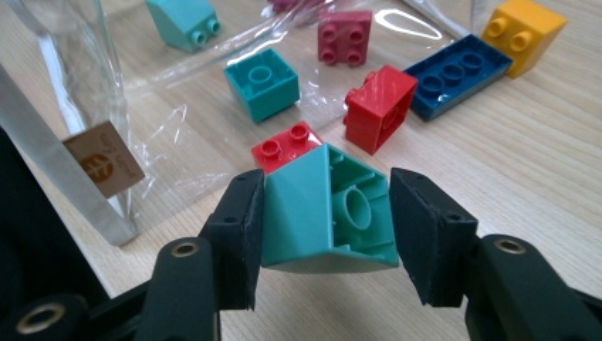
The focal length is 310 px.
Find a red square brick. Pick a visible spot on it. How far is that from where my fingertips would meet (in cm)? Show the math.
Where the fingertips would meet: pixel (324, 188), depth ≈ 11.2 cm
Red square brick: pixel (381, 107), depth ≈ 14.3 cm
Forward = object depth - fingertip depth = 14.3 - 11.2 = 3.1 cm
Right of the fingertips ≈ 2.9 cm
Down from the fingertips ≈ -3.6 cm
Distance = √(forward² + right² + down²) = √(3.1² + 2.9² + (-3.6)²) = 5.6 cm
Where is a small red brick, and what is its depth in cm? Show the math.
Pixel: (284, 145)
Edges: (257, 162), (311, 132)
Apparent size = √((311 - 257)² + (162 - 132)²) = 62 px
Physical size ≈ 2.9 cm
Distance from the camera = focal length × physical size / apparent size = 310 × 2.9 / 62 = 14.5 cm
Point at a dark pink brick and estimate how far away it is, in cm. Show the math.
Pixel: (345, 37)
Edges: (317, 38), (368, 38)
Apparent size = 368 - 317 = 51 px
Physical size ≈ 3.0 cm
Distance from the camera = focal length × physical size / apparent size = 310 × 3.0 / 51 = 18.2 cm
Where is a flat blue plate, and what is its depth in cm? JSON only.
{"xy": [457, 76], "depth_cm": 18.0}
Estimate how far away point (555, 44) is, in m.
0.201
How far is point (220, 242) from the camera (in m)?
0.068
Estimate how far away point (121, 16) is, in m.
0.249
